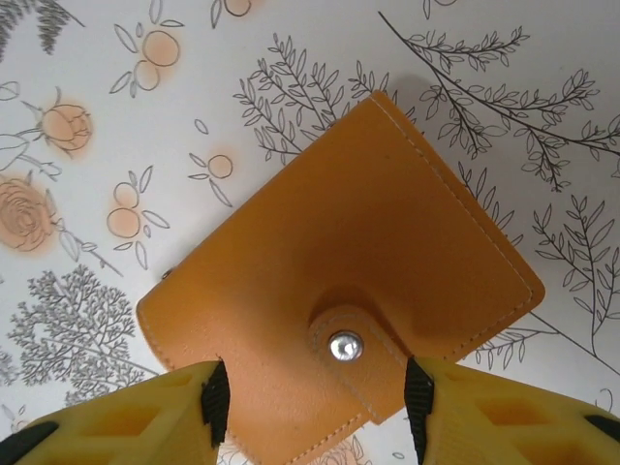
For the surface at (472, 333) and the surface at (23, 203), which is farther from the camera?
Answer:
The surface at (23, 203).
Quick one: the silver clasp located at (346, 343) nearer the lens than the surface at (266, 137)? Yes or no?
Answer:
Yes.
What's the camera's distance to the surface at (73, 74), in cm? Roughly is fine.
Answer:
About 13 cm.
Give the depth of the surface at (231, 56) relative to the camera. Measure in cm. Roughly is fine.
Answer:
About 12 cm.
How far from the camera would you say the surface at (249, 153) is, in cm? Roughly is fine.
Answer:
About 13 cm.
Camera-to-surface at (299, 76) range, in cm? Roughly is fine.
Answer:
About 12 cm.
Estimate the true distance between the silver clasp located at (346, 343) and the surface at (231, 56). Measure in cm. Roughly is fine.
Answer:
About 10 cm.
